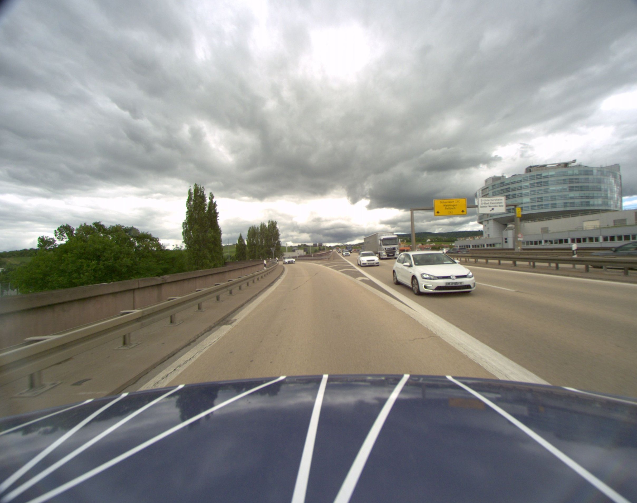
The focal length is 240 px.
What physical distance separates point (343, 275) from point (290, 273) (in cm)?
619

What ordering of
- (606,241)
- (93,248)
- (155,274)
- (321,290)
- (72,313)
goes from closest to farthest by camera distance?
(72,313), (321,290), (93,248), (155,274), (606,241)

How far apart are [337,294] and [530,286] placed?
710cm

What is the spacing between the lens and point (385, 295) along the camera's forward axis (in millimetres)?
8662

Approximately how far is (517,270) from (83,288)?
41.7 meters

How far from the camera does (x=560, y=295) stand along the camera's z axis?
685cm

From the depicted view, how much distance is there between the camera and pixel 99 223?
39.2 metres

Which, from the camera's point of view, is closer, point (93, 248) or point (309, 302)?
point (309, 302)

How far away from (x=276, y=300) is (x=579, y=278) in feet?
39.4

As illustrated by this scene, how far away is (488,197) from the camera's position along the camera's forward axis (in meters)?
33.1

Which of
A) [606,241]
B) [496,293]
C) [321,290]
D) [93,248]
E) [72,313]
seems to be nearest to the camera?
[72,313]

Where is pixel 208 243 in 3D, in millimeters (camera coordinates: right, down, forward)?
(-18120, -1253, 40736)

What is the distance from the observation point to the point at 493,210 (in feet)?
109

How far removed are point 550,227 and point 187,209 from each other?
9584 centimetres

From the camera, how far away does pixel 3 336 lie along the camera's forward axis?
344 centimetres

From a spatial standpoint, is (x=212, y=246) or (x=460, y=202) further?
(x=212, y=246)

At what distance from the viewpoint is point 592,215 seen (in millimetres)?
60435

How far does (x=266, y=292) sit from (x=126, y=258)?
3362 cm

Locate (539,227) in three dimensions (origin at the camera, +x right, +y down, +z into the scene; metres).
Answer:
(68.88, -7.40, 72.12)

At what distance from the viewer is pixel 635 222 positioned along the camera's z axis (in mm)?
53373

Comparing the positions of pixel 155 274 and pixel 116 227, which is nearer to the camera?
pixel 155 274

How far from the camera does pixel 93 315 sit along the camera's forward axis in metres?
4.77

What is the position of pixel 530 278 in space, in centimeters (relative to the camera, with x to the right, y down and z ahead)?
(933, 118, 1016)
